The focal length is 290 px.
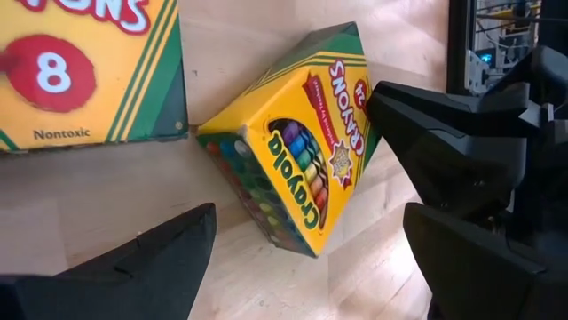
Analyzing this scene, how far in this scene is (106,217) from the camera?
92 mm

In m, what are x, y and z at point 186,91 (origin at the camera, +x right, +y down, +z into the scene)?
(-0.038, -0.027, 0.110)

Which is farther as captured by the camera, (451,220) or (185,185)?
(185,185)

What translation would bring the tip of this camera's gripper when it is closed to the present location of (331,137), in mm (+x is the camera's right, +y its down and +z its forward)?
(12, -31, 31)

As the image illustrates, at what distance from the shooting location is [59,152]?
0.267ft

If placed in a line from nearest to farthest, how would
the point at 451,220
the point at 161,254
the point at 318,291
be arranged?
the point at 161,254 → the point at 451,220 → the point at 318,291

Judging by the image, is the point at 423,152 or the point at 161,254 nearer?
the point at 161,254

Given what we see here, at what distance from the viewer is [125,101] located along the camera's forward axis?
83mm

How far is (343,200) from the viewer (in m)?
0.15

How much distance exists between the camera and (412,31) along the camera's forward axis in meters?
0.28

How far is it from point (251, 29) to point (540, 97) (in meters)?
0.18

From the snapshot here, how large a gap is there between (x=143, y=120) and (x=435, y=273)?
10.2cm

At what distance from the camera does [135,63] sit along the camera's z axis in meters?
0.08

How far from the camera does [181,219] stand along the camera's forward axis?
0.09 metres

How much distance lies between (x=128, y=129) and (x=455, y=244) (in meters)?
0.10

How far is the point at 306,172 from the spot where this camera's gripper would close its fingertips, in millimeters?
23

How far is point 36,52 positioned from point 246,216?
9.6cm

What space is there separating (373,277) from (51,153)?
0.25m

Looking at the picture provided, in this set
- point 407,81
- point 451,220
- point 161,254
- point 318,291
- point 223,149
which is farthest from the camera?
point 407,81

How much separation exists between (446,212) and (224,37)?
13.8cm

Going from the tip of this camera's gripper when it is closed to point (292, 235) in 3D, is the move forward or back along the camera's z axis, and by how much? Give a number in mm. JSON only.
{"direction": "forward", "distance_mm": 20}

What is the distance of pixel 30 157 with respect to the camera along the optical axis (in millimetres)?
77

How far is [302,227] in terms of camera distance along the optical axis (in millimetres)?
126

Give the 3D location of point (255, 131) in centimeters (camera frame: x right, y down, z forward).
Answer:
(-1.1, -1.1, 10.2)

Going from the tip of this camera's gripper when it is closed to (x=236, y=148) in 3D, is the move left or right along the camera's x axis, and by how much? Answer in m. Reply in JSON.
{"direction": "left", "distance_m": 0.028}

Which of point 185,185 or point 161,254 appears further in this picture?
point 185,185

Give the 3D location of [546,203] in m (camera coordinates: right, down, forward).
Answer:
(0.125, 0.019, 0.136)
